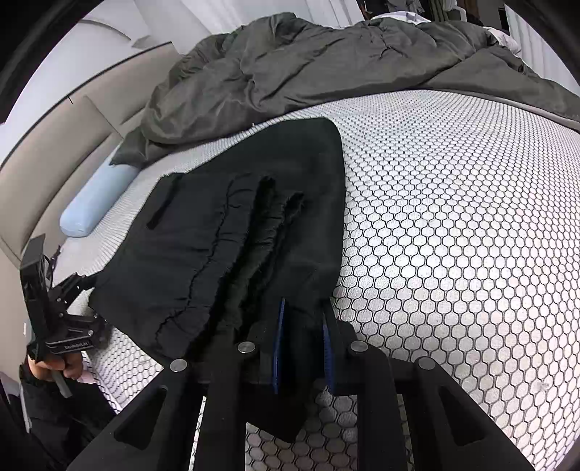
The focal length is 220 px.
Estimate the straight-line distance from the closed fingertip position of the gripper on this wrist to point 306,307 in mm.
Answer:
9

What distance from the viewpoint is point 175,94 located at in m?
0.533

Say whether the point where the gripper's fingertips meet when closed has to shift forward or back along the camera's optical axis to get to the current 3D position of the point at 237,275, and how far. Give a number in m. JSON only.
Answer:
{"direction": "forward", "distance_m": 0.032}

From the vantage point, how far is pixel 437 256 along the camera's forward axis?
14.0 centimetres

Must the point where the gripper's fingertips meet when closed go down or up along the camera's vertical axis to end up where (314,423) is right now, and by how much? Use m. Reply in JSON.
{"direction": "down", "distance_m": 0.067}

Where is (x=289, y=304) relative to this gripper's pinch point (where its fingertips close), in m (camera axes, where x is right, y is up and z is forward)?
(-0.005, 0.000, 0.010)

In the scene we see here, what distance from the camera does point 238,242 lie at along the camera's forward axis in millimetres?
171

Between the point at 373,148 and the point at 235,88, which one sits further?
the point at 235,88

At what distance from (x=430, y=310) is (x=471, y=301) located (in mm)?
32

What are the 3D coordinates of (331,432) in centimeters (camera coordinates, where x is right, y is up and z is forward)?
(2.1, -10.6, 9.4)

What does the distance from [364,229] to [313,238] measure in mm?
45

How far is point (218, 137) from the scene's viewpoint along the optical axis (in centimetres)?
53.6

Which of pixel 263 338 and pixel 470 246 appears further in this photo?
pixel 470 246

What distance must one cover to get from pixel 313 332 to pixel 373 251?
78mm

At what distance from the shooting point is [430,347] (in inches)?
4.21

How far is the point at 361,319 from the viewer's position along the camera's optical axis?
135mm

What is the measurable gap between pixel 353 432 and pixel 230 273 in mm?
137

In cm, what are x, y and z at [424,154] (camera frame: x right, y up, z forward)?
(15.5, 11.3, 21.7)

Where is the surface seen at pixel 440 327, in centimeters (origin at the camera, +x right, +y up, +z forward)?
(9.1, -5.0, 11.1)

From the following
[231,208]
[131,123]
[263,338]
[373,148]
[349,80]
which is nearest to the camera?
[263,338]

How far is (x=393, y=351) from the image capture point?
115mm

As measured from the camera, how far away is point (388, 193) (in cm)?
19.5

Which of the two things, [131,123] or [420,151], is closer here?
[420,151]

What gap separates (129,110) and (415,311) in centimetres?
203.7

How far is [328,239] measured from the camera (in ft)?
0.549

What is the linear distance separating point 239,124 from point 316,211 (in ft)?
1.409

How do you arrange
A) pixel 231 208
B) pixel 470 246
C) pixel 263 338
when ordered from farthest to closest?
pixel 231 208
pixel 470 246
pixel 263 338
